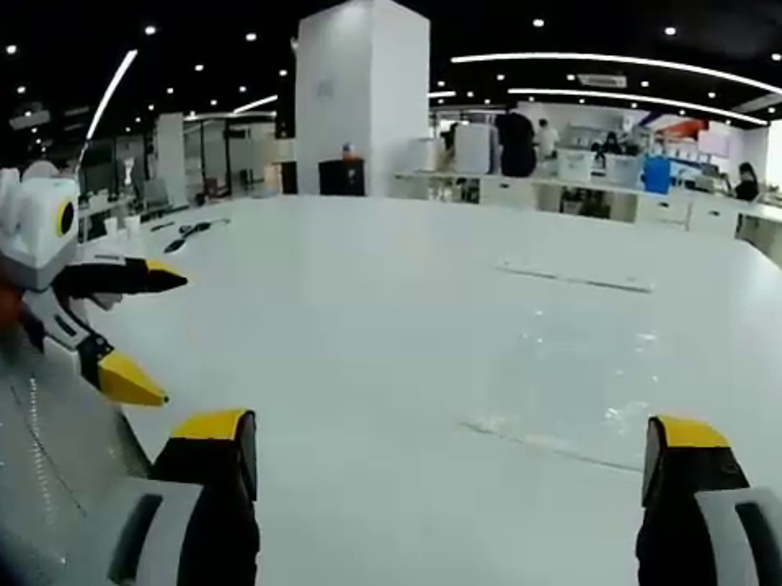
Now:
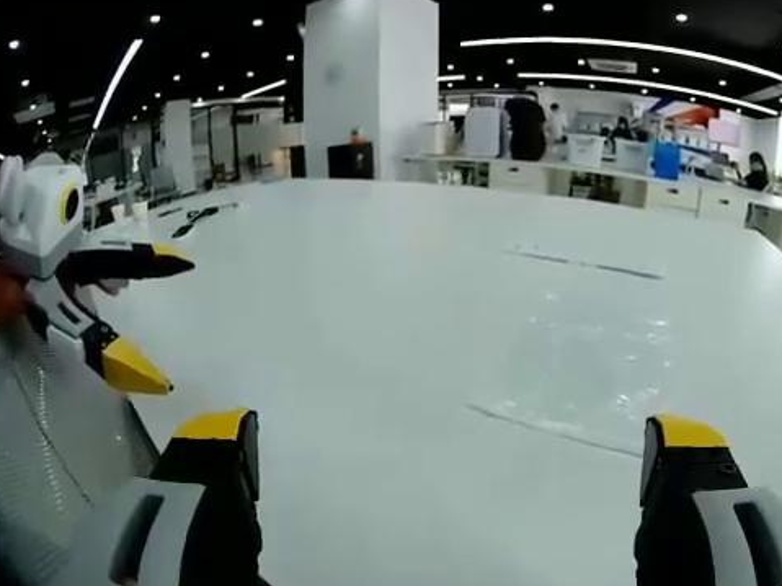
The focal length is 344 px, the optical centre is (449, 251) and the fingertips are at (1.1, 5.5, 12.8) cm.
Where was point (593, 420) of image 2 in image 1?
[583, 435]
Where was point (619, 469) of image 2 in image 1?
[611, 482]
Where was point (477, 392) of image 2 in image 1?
[467, 407]
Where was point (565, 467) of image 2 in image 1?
[556, 481]
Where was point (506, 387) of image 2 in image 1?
[496, 402]
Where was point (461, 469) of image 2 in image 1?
[452, 483]
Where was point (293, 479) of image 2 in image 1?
[287, 488]
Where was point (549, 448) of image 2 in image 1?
[541, 462]
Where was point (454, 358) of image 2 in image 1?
[444, 374]
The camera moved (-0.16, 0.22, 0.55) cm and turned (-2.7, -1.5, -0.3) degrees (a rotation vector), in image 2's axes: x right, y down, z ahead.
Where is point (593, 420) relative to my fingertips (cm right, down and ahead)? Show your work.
Same point in image 1: (583, 435)
Lens distortion: too large to triangulate
Depth ~ 23.5 cm
Right of the camera ~ 11.6 cm
Down from the camera ~ 13.6 cm
From the fingertips = (right, down, depth) - fingertips = (11.6, 13.6, 23.5) - (1.1, 5.5, 12.8) = (10.5, 8.1, 10.7) cm
Between the fingers? no
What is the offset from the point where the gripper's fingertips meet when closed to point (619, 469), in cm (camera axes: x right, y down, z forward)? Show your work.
Same point in image 1: (611, 482)
Lens distortion: too large to triangulate
Depth ~ 18.6 cm
Right of the camera ~ 12.1 cm
Down from the camera ~ 15.5 cm
From the fingertips = (right, down, depth) - fingertips = (12.1, 15.5, 18.6) - (1.1, 5.5, 12.8) = (11.0, 10.0, 5.8) cm
Between the fingers? no
